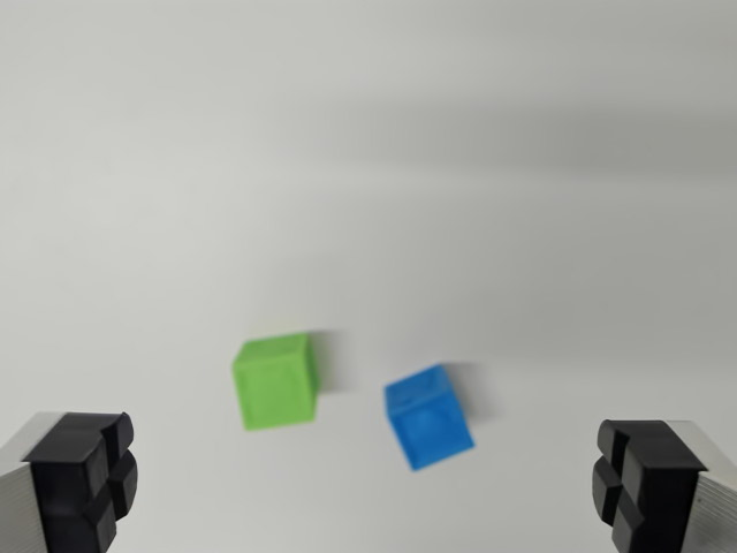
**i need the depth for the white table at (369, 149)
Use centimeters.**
45.0cm

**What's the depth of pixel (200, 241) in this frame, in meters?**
0.461m

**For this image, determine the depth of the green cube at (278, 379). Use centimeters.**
43.3cm

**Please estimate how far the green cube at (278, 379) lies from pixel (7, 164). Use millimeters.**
261mm

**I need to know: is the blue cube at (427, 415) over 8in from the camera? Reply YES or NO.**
YES

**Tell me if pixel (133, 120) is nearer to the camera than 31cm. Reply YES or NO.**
NO

